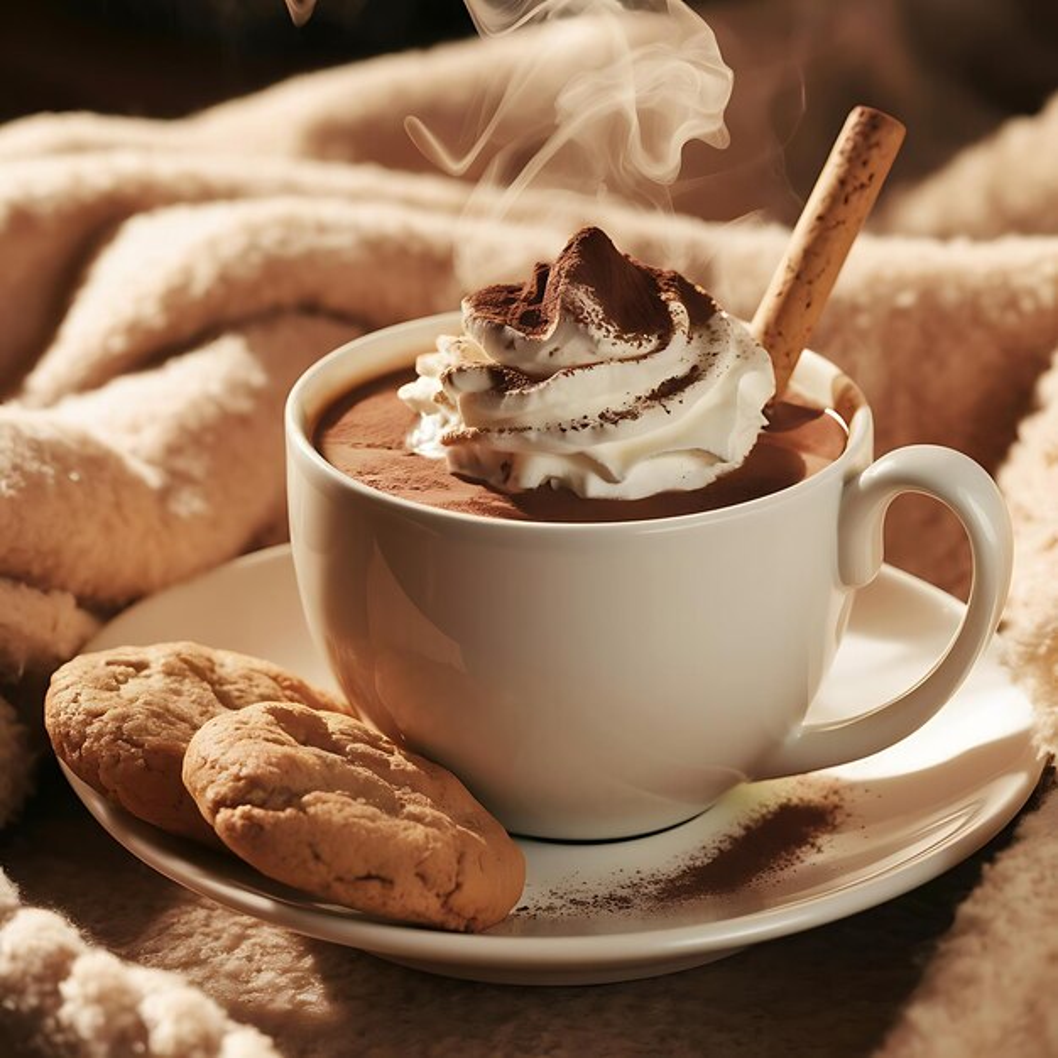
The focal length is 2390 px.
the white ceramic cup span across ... 4.3 inches
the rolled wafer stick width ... 0.4 inches
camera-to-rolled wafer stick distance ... 16.9 inches
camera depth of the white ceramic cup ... 14.6 inches
